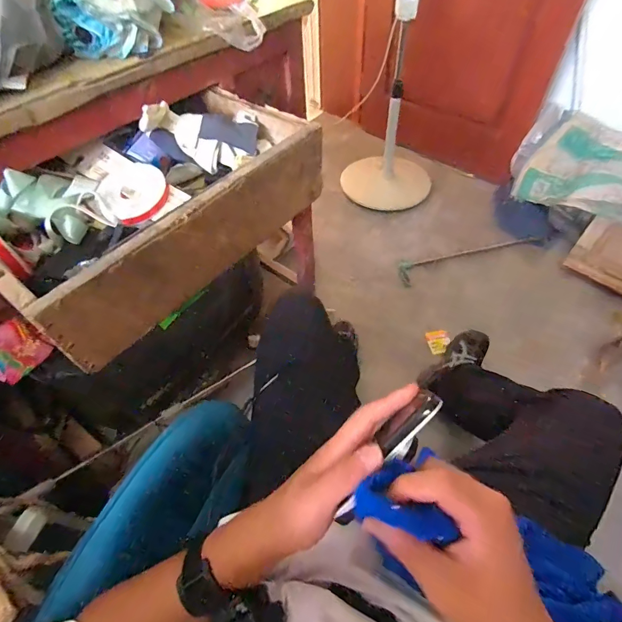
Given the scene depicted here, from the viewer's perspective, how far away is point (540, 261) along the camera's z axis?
1.347 m

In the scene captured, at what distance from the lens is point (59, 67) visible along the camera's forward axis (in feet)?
1.536

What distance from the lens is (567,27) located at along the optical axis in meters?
1.182

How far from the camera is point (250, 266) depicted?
3.602ft

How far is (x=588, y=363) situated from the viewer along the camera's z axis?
1.093 m

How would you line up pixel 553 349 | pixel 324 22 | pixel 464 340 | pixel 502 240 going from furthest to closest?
pixel 324 22
pixel 502 240
pixel 553 349
pixel 464 340

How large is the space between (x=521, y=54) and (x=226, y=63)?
1210 mm

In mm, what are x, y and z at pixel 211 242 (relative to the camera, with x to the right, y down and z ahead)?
(-122, -85, 465)

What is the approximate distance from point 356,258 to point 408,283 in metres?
0.240

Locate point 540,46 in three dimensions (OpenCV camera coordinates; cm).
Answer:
(75.9, -87.3, 125.1)

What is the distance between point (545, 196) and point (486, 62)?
0.532 m

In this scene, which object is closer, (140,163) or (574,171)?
(140,163)

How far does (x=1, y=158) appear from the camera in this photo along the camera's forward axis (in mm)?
441

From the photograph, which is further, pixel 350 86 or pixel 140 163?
pixel 350 86

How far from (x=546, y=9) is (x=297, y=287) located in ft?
3.854

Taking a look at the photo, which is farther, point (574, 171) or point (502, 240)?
point (502, 240)

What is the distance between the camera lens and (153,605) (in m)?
0.315

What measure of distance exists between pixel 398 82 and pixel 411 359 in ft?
3.133

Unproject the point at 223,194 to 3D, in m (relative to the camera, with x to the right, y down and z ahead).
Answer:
(-0.101, -0.135, 0.439)

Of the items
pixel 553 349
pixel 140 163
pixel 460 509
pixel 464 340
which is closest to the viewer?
pixel 460 509

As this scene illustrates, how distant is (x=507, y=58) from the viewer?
1325 mm

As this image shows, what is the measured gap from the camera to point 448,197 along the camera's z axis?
1.661 m

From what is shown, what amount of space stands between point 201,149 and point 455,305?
1.170 meters
